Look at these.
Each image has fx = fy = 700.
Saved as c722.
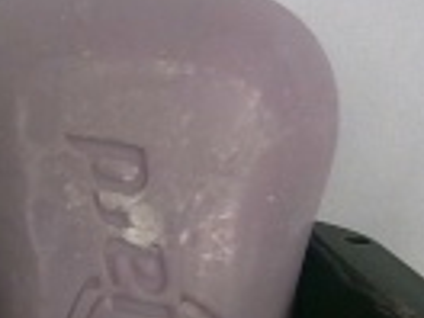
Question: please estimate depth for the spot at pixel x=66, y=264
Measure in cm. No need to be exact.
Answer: The spot at pixel x=66, y=264 sits about 7cm away.

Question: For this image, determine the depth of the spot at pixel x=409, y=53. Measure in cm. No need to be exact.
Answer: It's roughly 12cm from the lens.

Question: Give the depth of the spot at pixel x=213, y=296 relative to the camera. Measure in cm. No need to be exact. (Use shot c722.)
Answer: I'd say 7cm.

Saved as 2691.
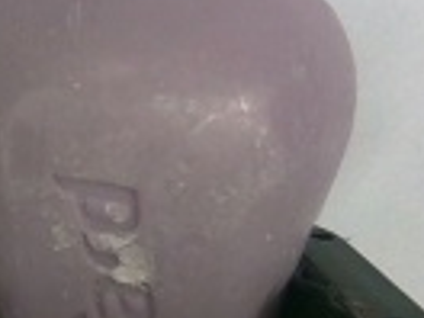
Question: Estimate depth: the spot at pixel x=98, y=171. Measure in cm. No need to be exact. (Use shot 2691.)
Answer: It's about 6cm away.

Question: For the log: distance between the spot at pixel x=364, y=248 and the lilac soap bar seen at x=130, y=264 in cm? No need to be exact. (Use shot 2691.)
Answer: 7cm or so.

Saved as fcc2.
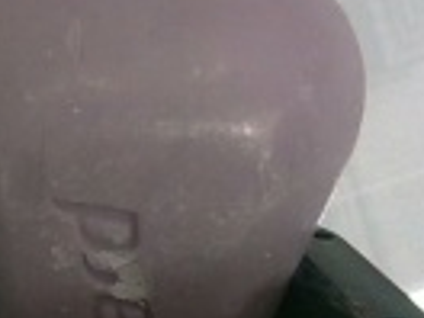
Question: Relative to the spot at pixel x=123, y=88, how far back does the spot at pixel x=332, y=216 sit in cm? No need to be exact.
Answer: Roughly 10cm.

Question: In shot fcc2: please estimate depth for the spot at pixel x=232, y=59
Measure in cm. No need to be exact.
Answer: Estimated at 7cm.

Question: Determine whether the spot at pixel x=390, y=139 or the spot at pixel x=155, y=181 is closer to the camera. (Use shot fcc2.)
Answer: The spot at pixel x=155, y=181 is nearer the lens.

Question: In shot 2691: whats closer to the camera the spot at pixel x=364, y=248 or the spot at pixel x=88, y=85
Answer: The spot at pixel x=88, y=85, it seems.

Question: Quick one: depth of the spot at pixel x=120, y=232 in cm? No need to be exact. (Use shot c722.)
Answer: Looks like 7cm.

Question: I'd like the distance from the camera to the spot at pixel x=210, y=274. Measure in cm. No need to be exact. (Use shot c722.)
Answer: Close to 7cm.

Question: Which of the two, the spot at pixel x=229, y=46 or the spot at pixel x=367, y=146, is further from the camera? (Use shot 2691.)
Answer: It would be the spot at pixel x=367, y=146.

